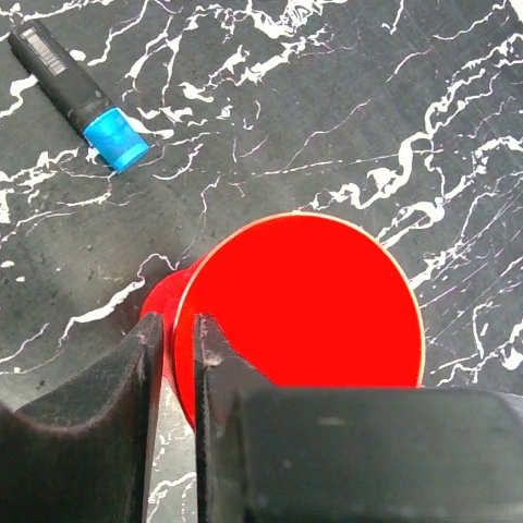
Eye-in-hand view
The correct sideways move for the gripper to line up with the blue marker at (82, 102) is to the left.
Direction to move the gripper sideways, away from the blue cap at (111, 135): right.
